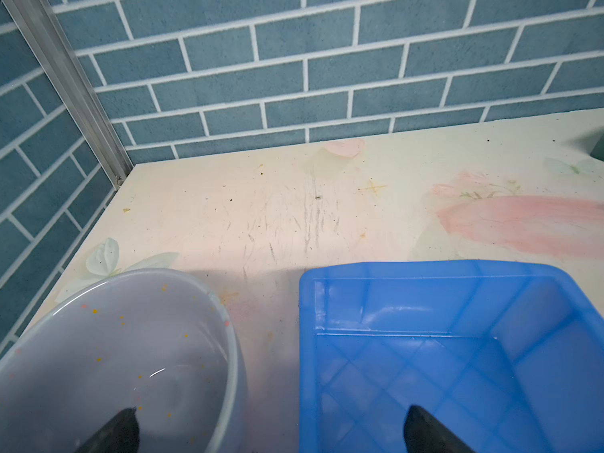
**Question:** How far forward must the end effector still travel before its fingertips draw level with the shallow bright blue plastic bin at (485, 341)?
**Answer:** About 7.0 cm, forward only.

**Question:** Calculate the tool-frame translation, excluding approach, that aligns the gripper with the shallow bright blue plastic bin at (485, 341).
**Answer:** The gripper should go 14.0 cm to the right and 4.2 cm down.

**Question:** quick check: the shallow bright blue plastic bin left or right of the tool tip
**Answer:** Looks like right.

